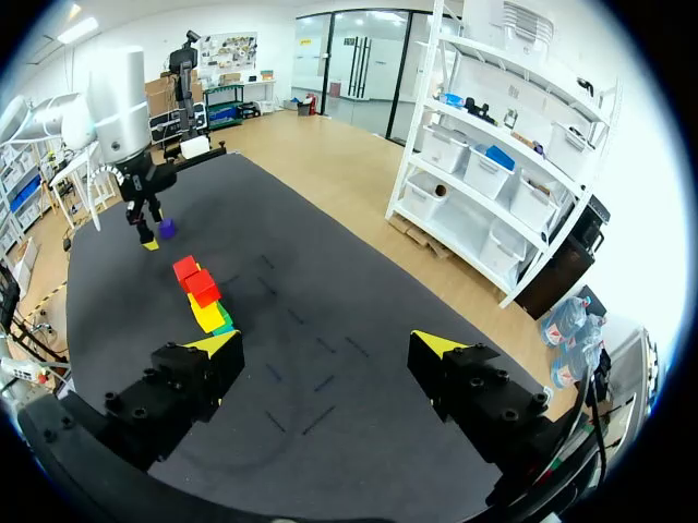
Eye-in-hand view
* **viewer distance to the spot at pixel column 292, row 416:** 24.2 cm
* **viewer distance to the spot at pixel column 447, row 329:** 35.6 cm
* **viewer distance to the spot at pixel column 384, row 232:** 164.7 cm
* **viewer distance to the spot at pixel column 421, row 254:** 153.5 cm
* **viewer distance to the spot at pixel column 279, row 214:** 51.2 cm
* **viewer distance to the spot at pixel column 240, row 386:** 25.9 cm
